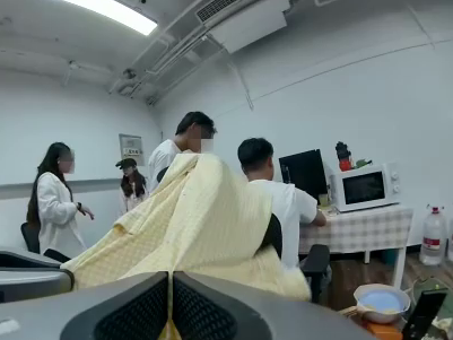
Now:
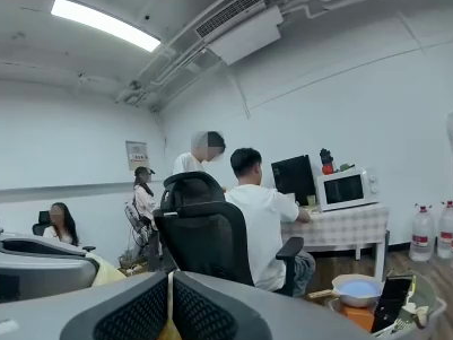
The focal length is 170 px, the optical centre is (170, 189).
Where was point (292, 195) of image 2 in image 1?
[307, 194]
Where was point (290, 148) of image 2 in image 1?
[301, 142]
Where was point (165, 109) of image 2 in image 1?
[162, 100]
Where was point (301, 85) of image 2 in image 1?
[308, 75]
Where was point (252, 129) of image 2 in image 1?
[256, 121]
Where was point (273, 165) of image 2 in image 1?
[281, 160]
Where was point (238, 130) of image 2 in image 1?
[241, 123]
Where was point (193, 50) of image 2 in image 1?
[193, 36]
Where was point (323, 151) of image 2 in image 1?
[340, 145]
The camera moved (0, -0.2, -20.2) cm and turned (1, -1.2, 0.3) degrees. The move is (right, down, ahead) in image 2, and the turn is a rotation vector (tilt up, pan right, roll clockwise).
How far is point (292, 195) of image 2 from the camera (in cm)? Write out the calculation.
Same point in image 1: (307, 194)
Lens distortion: too large to triangulate
Depth by eye ≈ 134.6 cm
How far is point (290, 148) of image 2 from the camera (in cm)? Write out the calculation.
Same point in image 1: (301, 142)
Lens distortion: too large to triangulate
Depth by eye ≈ 191.6 cm
